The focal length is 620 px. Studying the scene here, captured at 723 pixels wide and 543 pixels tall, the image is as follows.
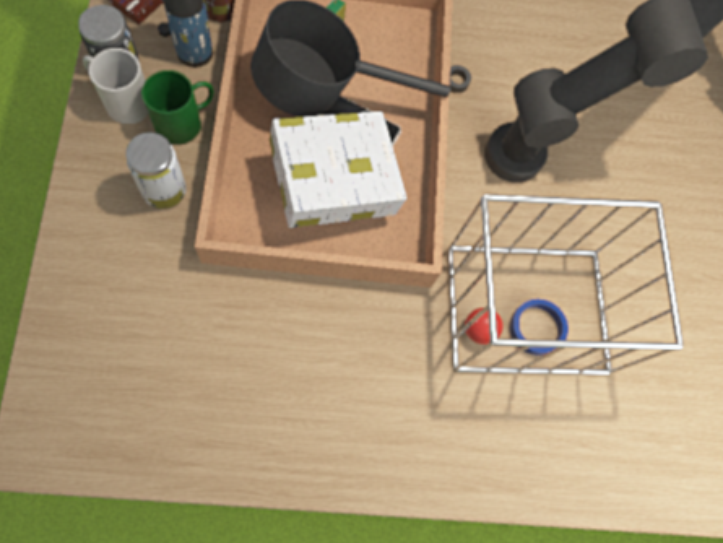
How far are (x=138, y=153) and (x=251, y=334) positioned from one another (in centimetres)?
33.6

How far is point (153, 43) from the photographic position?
3.934ft

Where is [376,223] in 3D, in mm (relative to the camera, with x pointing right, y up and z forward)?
(25, 84, 1121)

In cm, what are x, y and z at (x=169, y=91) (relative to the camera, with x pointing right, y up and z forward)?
(-34.1, 31.7, 111.7)

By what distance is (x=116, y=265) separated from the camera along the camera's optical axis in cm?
104.6

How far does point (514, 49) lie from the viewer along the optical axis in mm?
1284

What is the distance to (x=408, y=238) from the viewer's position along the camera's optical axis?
3.671 ft

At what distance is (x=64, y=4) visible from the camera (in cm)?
211.3

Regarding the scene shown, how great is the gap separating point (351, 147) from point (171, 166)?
0.29 metres

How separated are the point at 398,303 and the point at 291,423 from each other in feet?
0.90

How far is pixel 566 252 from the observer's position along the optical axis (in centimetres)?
113.4

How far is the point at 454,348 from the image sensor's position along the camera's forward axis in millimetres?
1052

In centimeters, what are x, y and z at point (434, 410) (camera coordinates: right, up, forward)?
(12.0, -23.1, 102.4)

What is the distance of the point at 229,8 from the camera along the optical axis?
1202 mm

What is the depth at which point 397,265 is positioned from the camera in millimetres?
1021
